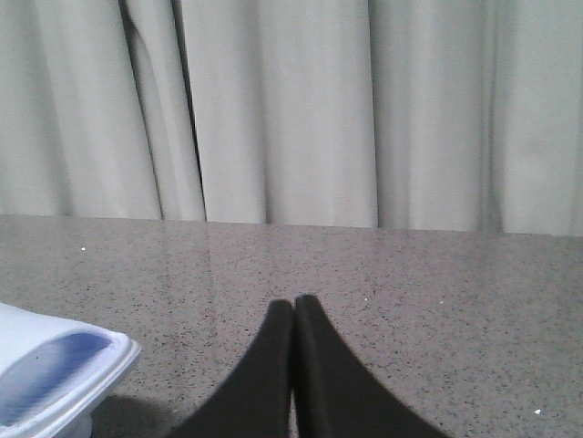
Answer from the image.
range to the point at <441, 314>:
42 centimeters.
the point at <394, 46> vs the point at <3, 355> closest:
The point at <3, 355>.
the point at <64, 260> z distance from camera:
57 centimeters.
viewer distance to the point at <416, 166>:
60 centimeters.
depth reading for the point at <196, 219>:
69 centimeters.
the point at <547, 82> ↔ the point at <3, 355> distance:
59 centimeters.
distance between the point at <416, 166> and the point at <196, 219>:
34 centimeters.
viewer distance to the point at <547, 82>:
54 centimeters.
